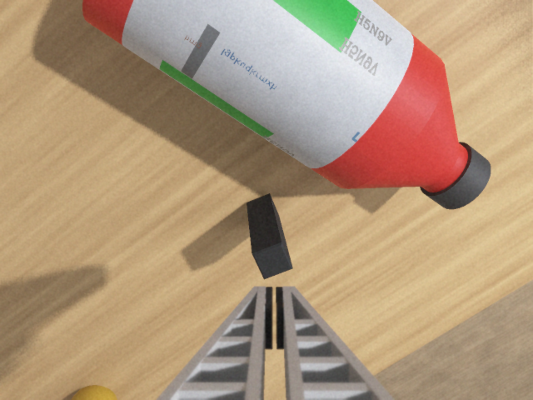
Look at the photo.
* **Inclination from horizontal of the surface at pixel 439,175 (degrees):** 34
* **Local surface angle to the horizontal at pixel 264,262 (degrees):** 0
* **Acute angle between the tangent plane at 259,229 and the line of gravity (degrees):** 0
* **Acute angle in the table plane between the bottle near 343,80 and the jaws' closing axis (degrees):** 35
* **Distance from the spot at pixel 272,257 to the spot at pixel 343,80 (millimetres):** 81
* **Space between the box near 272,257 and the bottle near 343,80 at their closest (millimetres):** 31
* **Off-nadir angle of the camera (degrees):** 24
